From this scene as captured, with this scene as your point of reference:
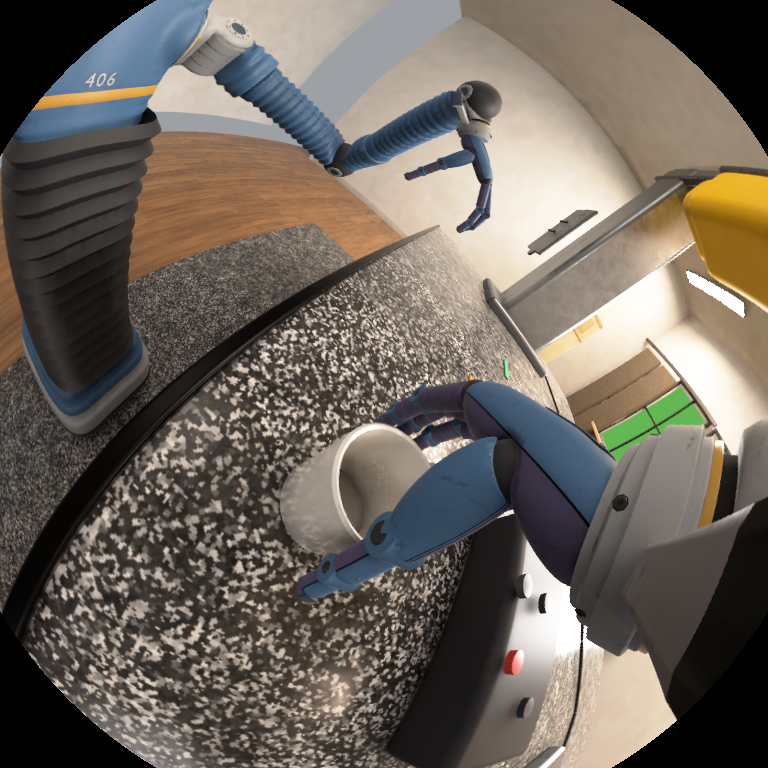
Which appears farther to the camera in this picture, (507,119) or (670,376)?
(670,376)

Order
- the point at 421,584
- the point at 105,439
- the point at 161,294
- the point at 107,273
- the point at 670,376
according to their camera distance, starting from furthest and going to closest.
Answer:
the point at 670,376 > the point at 161,294 > the point at 105,439 > the point at 107,273 > the point at 421,584

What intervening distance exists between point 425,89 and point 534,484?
504.5cm

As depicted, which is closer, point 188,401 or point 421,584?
point 188,401

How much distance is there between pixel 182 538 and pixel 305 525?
8.6 cm

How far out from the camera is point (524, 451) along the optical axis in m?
0.073

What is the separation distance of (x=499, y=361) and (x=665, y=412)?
4.304 meters

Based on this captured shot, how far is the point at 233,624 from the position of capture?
10.6 cm

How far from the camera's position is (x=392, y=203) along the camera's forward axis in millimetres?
3649

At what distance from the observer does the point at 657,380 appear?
276.6 centimetres

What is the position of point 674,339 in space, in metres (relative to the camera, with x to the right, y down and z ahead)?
(5.388, -0.825, 2.829)

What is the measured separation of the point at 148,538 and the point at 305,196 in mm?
3321

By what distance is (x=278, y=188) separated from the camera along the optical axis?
2156 mm

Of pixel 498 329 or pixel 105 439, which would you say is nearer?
pixel 105 439

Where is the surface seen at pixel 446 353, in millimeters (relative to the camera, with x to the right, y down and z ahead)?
(123, -60, 519)

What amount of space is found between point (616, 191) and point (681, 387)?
3.248 meters

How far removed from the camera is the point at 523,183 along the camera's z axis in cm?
285.1

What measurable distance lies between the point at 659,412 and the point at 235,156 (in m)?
6.688

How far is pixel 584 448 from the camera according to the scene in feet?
0.198

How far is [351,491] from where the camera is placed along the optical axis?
0.729 feet

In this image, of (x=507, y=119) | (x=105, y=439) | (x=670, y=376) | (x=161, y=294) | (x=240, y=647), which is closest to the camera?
(x=240, y=647)

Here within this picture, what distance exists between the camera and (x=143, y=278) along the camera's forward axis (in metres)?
0.861

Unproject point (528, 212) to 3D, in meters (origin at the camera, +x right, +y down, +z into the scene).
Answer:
(2.199, -2.610, 3.101)
